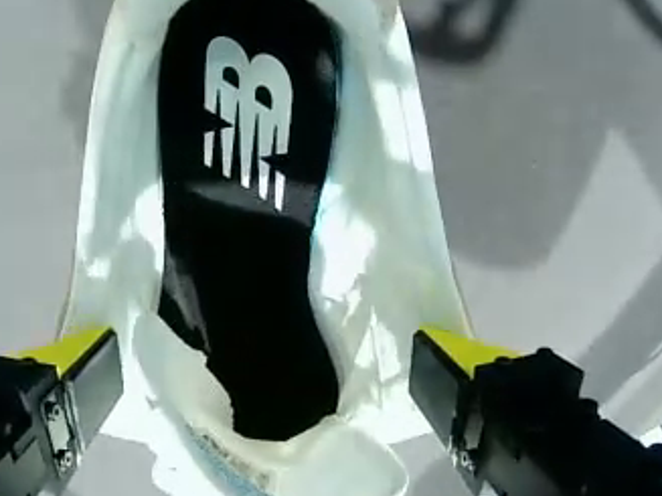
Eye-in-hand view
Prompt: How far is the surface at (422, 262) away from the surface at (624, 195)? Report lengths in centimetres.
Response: 20.3 centimetres

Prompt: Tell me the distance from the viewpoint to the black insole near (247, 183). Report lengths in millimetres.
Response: 144 millimetres

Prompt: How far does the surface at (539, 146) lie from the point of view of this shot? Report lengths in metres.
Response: 0.202 metres

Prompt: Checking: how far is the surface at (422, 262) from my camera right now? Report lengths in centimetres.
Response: 11.1 centimetres

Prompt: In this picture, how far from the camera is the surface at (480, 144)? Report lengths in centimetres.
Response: 19.6 centimetres

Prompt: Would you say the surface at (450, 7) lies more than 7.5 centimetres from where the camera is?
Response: yes

